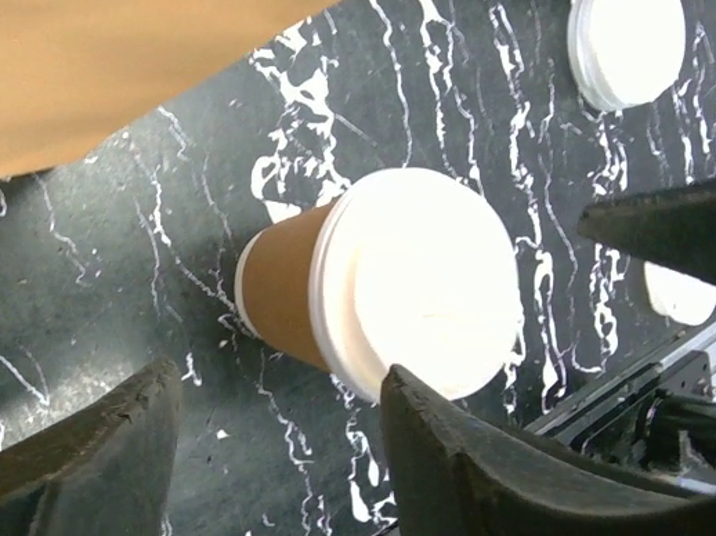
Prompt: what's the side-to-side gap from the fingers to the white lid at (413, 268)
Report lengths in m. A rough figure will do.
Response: right: 0.05 meters

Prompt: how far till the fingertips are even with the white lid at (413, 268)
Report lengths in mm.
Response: 59 millimeters

